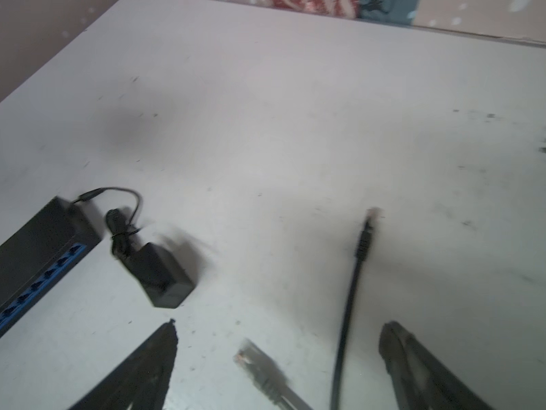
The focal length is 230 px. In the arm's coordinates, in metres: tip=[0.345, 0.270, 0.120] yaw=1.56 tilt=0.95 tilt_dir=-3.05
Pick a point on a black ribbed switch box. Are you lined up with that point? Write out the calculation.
Black ribbed switch box: at (30, 262)
Going straight down, the gripper lands at: (297, 331)
Gap right in the picture ≈ -0.262 m
Gap up in the picture ≈ 0.057 m
Picture right, in the arm's axes = (cos(yaw), sin(yaw)) = (cos(1.56), sin(1.56)) = (0.011, 1.000)
Picture up, in the arm's axes = (-sin(yaw), cos(yaw)) = (-1.000, 0.011)
Move = gap right * picture right + gap up * picture up = -0.262 * (0.011, 1.000) + 0.057 * (-1.000, 0.011) = (-0.060, -0.261) m
Goal = tip + move = (0.345, 0.270) + (-0.060, -0.261) = (0.285, 0.009) m
Length of the move = sqrt((-0.060)^2 + (-0.261)^2) = 0.268 m
Lined up (within 0.02 m)? 0.268 >= 0.02, so no
